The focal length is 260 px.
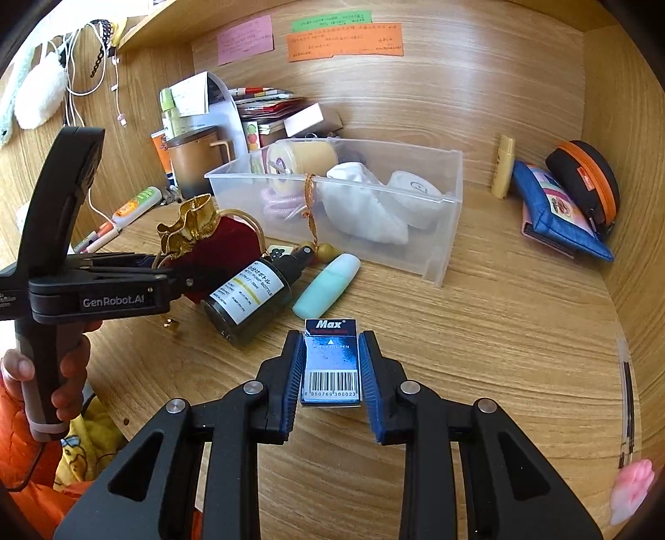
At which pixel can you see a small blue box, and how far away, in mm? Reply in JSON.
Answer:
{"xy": [331, 362], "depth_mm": 111}

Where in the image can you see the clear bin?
(449, 195)

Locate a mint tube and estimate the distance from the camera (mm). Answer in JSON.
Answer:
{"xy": [326, 285], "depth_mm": 190}

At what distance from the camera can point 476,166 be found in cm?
35.0

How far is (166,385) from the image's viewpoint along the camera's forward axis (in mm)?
141

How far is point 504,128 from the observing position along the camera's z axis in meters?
0.285

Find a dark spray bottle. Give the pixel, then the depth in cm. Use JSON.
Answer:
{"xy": [254, 297], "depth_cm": 15.1}

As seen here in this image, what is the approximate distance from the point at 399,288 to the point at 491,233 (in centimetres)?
15.5

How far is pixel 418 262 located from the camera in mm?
199

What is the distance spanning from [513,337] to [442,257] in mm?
85

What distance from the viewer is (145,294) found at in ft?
0.340

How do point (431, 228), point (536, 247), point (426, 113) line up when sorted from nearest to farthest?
1. point (431, 228)
2. point (536, 247)
3. point (426, 113)

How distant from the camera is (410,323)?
174mm

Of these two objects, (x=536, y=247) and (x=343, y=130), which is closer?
(x=536, y=247)

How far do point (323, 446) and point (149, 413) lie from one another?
0.119 m

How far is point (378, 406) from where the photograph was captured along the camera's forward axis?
69 millimetres

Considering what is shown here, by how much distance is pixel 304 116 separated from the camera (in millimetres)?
352

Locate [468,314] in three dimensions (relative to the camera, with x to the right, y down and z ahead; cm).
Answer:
(10.6, 3.0, 17.3)

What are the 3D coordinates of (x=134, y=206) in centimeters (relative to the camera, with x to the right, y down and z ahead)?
(-35.4, -12.7, 36.0)

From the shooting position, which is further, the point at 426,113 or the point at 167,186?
the point at 167,186

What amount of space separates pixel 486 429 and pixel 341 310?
14.2cm
